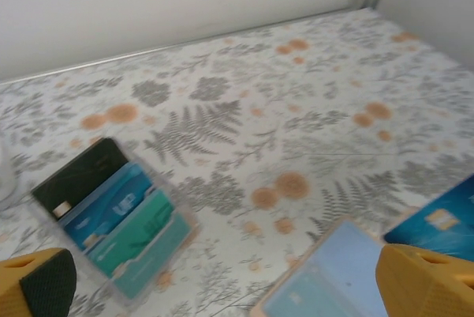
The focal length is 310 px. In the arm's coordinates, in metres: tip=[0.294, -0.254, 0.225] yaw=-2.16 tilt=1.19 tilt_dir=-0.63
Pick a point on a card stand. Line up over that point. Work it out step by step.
Card stand: at (129, 284)
Spot straight below the gripper: below the picture
Offset right in the picture ≈ -0.069 m
Offset up in the picture ≈ 0.060 m
Picture right, in the arm's axes = (cos(yaw), sin(yaw)) = (cos(-2.16), sin(-2.16)) = (-0.556, -0.831)
Picture up, in the arm's axes = (-sin(yaw), cos(yaw)) = (0.831, -0.556)
Move = offset right · picture right + offset up · picture up = -0.069 · (-0.556, -0.831) + 0.060 · (0.831, -0.556) = (0.088, 0.024) m
New position = tip + move = (0.294, -0.254) + (0.088, 0.024) = (0.382, -0.230) m
Distance to move = √(0.088² + 0.024²) = 0.091 m
Lined up to begin with (within 0.02 m)? 0.091 ≥ 0.02, so no
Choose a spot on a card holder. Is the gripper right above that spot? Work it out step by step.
Card holder: at (124, 262)
Spot straight below the gripper: below the picture
Offset right in the picture ≈ -0.074 m
Offset up in the picture ≈ 0.072 m
Picture right, in the arm's axes = (cos(yaw), sin(yaw)) = (cos(-2.16), sin(-2.16)) = (-0.556, -0.831)
Picture up, in the arm's axes = (-sin(yaw), cos(yaw)) = (0.831, -0.556)
Move = offset right · picture right + offset up · picture up = -0.074 · (-0.556, -0.831) + 0.072 · (0.831, -0.556) = (0.101, 0.021) m
New position = tip + move = (0.294, -0.254) + (0.101, 0.021) = (0.395, -0.233) m
Distance to move = √(0.101² + 0.021²) = 0.103 m
Lined up (within 0.02 m)? 0.103 ≥ 0.02, so no
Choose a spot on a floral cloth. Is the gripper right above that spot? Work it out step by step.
Floral cloth: at (290, 128)
Spot straight below the gripper: below the picture
Offset right in the picture ≈ 0.115 m
Offset up in the picture ≈ 0.283 m
Picture right, in the arm's axes = (cos(yaw), sin(yaw)) = (cos(-2.16), sin(-2.16)) = (-0.556, -0.831)
Picture up, in the arm's axes = (-sin(yaw), cos(yaw)) = (0.831, -0.556)
Move = offset right · picture right + offset up · picture up = 0.115 · (-0.556, -0.831) + 0.283 · (0.831, -0.556) = (0.171, -0.253) m
New position = tip + move = (0.294, -0.254) + (0.171, -0.253) = (0.465, -0.507) m
Distance to move = √(0.171² + (-0.253)²) = 0.305 m
Lined up (within 0.02 m)? 0.305 ≥ 0.02, so no
